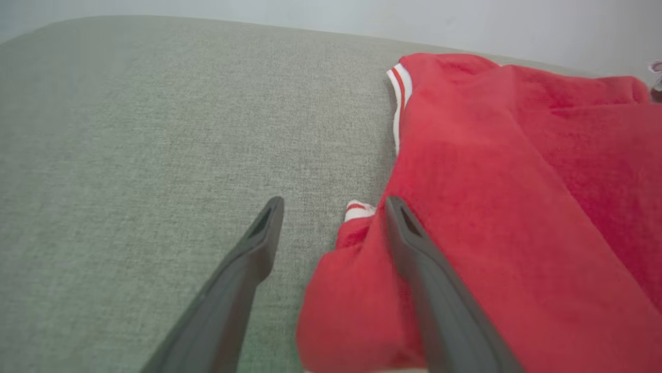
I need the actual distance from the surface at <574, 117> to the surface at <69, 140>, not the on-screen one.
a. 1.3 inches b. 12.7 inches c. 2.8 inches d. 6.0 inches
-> b
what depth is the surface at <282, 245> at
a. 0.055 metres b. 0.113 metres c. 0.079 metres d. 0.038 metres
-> b
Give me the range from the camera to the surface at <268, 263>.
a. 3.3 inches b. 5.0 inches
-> a
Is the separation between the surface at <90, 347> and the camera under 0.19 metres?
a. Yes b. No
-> a
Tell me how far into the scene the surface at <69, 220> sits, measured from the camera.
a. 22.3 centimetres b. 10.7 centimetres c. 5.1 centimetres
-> b
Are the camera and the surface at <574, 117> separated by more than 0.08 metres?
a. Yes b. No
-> a
